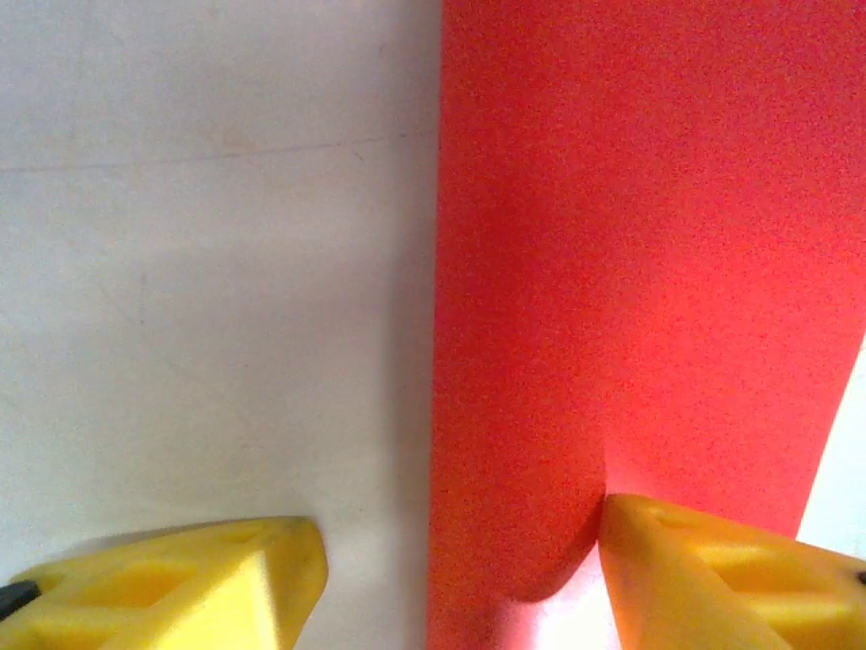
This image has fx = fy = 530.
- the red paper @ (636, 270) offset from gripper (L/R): Right 29 millimetres
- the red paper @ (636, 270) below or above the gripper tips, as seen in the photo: Above
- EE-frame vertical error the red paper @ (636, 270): Up 45 millimetres
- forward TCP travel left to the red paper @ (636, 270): 6 millimetres
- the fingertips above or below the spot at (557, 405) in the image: Below
